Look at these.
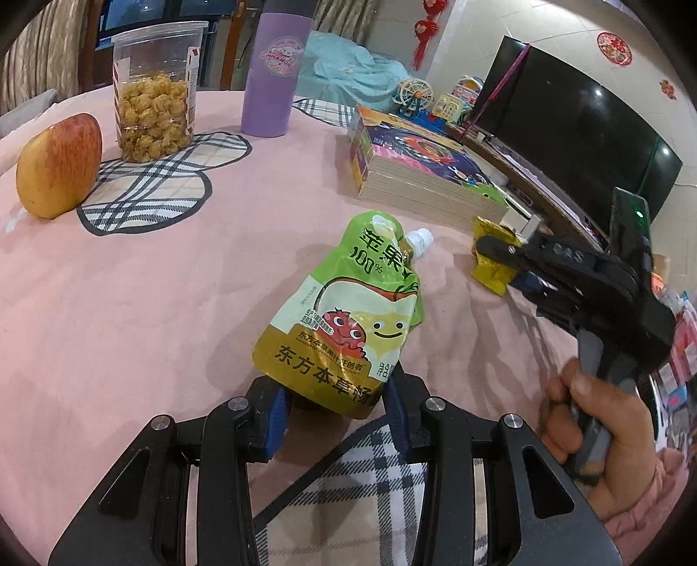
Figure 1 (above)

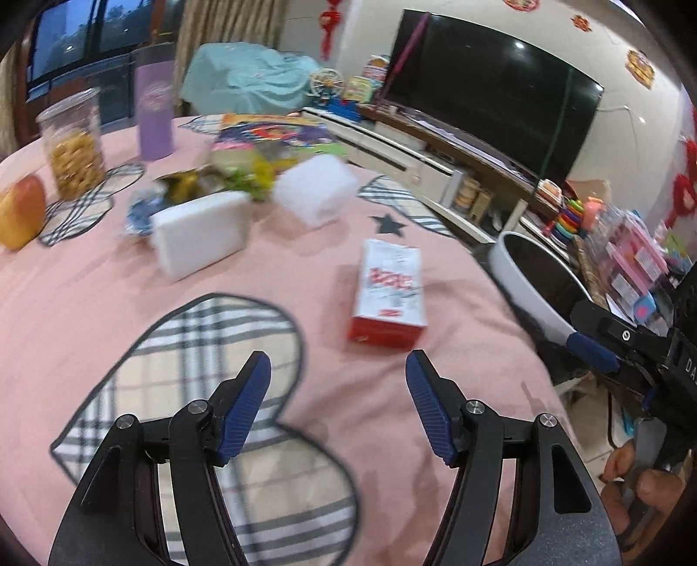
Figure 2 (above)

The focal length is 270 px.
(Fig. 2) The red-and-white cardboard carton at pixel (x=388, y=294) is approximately 1.9 inches in width.
